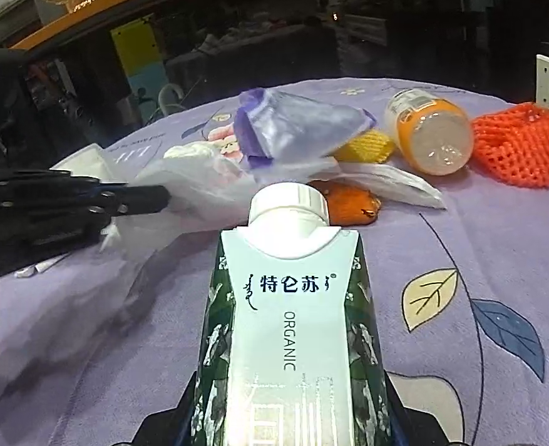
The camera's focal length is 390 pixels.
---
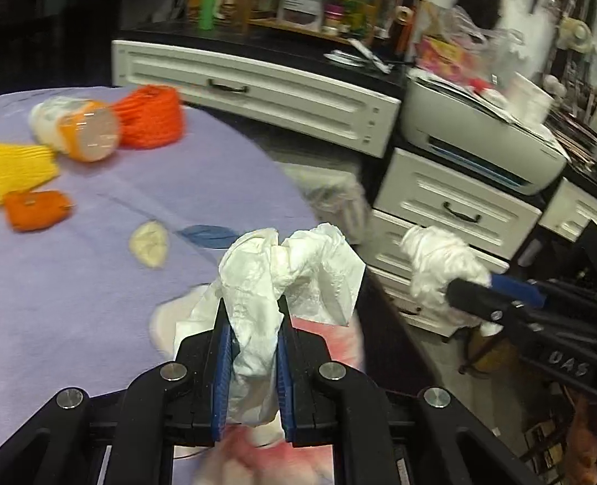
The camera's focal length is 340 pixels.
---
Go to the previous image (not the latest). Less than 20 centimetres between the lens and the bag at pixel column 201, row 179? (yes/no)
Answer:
No.
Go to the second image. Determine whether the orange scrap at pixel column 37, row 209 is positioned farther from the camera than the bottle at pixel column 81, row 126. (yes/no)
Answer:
No.
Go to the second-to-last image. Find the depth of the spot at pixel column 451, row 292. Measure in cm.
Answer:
The spot at pixel column 451, row 292 has a depth from the camera of 19.5 centimetres.
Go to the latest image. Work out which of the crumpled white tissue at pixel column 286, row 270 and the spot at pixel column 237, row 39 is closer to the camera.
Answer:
Weighing the crumpled white tissue at pixel column 286, row 270 against the spot at pixel column 237, row 39 for camera distance, the nearer is the crumpled white tissue at pixel column 286, row 270.
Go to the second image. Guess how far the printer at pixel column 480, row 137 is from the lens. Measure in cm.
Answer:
As far as I can tell, the printer at pixel column 480, row 137 is 61.5 centimetres from the camera.
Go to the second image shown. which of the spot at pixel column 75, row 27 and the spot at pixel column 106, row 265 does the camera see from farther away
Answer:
From the camera's viewpoint, the farther of the spot at pixel column 75, row 27 and the spot at pixel column 106, row 265 is the spot at pixel column 75, row 27.
